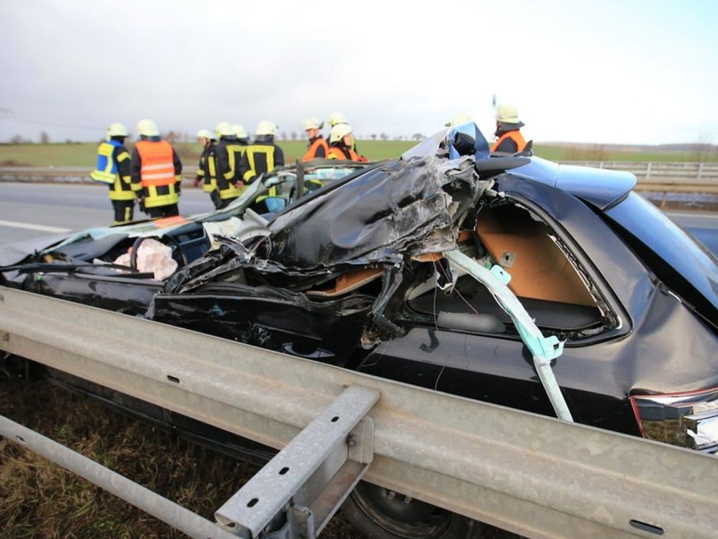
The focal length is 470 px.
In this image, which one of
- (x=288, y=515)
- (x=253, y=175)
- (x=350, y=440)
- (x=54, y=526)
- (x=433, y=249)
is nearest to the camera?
(x=288, y=515)

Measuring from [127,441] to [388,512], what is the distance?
5.34ft

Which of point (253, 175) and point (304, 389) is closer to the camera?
point (304, 389)

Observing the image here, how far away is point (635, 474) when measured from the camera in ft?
3.51

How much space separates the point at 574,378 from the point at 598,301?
0.34 m

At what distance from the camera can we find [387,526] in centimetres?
200

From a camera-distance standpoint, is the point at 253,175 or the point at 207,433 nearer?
the point at 207,433

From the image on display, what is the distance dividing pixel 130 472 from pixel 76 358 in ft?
2.46

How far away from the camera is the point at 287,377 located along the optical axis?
153 cm

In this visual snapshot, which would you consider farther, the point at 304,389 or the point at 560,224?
the point at 560,224

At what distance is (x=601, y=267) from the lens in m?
1.71

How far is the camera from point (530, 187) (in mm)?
1896

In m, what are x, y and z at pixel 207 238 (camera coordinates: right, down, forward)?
(-1.27, -0.26, 4.02)

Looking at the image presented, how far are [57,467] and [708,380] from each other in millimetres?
3016

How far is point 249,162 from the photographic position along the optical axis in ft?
25.6

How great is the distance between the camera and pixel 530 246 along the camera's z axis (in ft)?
7.19

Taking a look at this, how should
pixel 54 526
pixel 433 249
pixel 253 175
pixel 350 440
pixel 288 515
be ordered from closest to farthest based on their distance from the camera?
pixel 288 515 → pixel 350 440 → pixel 433 249 → pixel 54 526 → pixel 253 175

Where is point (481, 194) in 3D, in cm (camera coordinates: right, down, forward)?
(50, -31, 188)

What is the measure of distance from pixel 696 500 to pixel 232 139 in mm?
8064

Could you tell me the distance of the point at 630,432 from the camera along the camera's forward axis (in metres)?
1.51

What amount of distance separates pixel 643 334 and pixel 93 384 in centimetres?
279

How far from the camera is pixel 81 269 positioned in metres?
3.18

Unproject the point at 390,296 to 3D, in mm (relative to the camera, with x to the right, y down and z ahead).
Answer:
(121, 102, 1755)
